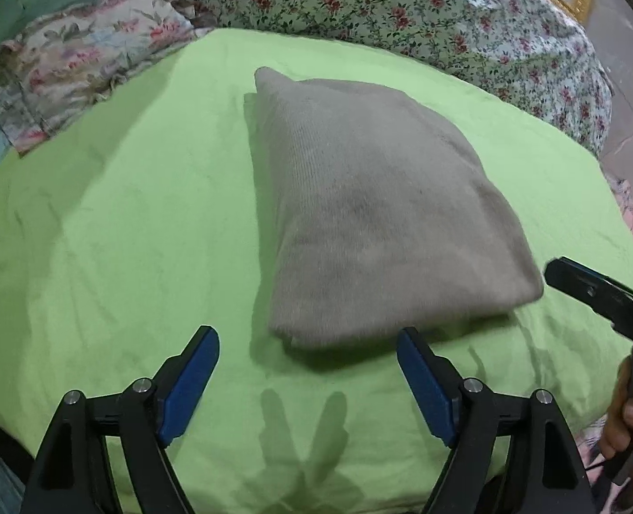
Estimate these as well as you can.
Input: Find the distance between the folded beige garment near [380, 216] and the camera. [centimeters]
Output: 17.4 cm
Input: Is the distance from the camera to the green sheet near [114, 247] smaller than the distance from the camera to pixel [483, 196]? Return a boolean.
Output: True
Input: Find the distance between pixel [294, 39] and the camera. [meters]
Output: 0.415 m
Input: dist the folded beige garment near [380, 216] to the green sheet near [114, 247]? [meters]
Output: 0.207 m
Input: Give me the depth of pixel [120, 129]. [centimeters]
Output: 25.5 cm
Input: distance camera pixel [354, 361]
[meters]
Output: 0.170 m
